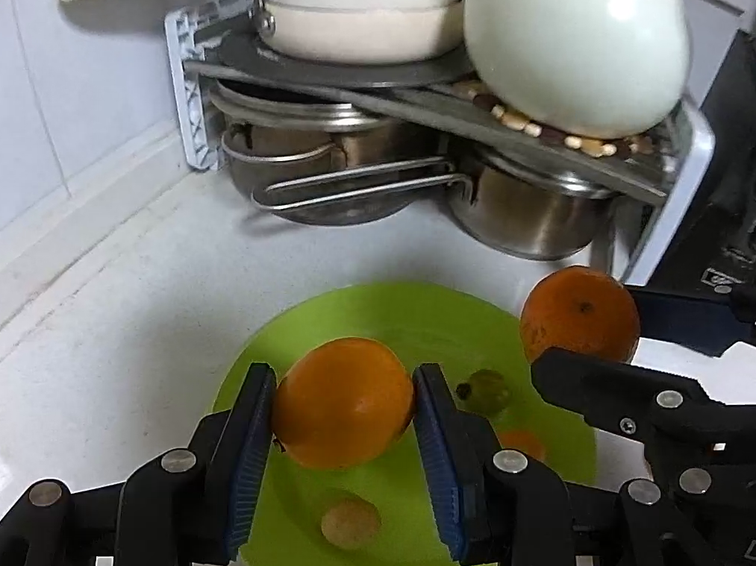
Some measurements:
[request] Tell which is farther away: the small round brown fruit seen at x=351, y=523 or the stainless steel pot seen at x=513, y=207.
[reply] the stainless steel pot
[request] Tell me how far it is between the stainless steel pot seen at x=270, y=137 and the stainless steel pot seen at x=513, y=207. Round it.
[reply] 19 centimetres
